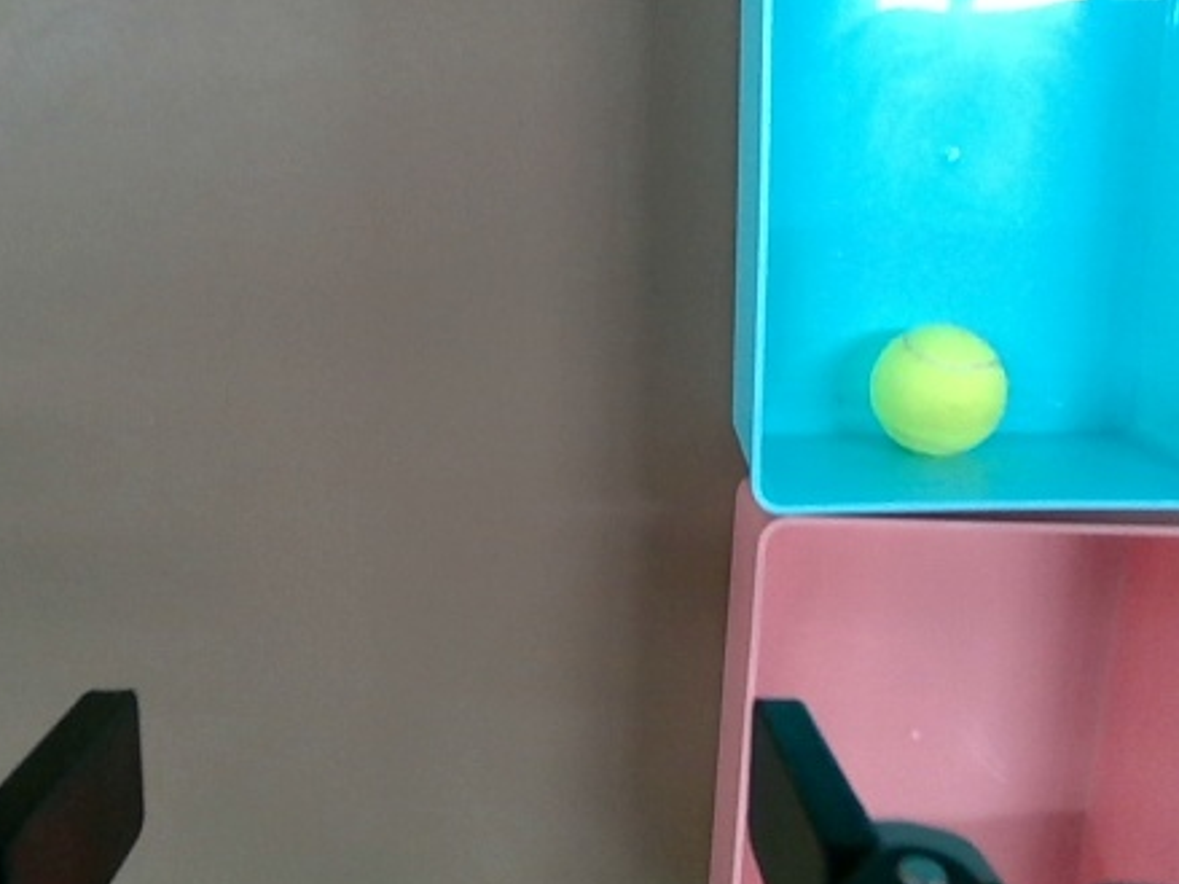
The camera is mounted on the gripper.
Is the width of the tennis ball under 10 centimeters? yes
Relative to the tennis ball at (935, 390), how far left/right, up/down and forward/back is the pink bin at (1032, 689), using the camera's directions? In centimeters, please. right 9.1, then down 17.7, then forward 8.5
